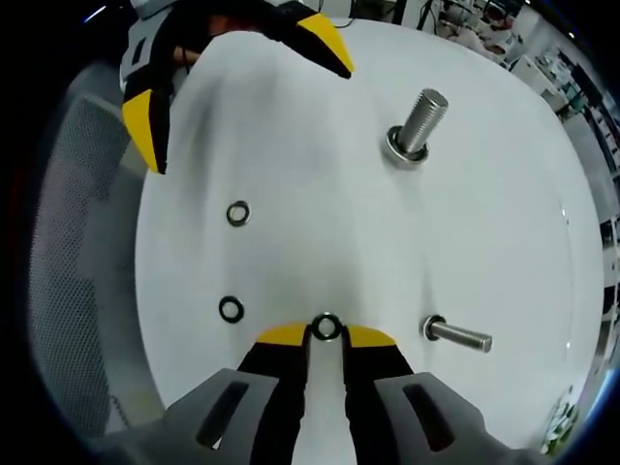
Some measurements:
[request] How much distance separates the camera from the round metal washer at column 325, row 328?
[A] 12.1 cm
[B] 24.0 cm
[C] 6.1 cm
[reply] A
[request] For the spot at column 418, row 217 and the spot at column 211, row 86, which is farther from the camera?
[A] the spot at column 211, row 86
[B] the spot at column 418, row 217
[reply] A
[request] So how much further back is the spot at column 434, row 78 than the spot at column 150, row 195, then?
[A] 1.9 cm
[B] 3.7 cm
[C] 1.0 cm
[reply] B
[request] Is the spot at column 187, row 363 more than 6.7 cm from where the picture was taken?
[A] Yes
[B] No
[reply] A
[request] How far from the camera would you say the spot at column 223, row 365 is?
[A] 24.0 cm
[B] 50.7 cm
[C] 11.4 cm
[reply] C
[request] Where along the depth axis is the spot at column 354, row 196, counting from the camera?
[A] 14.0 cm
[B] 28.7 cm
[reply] A
